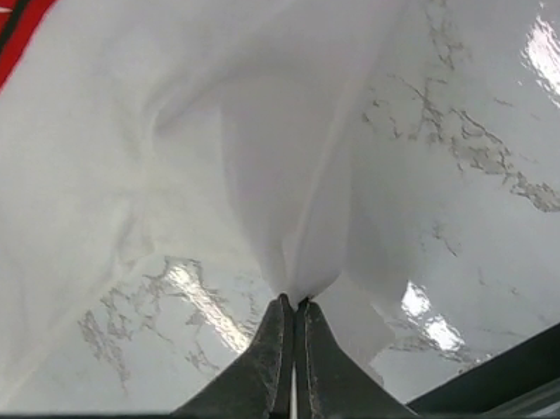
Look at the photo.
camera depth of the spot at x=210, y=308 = 325 mm
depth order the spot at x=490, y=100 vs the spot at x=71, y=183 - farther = the spot at x=71, y=183
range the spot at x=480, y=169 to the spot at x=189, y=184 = 150 mm
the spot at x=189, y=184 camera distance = 301 mm
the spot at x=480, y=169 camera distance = 247 mm
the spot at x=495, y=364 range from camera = 277 mm
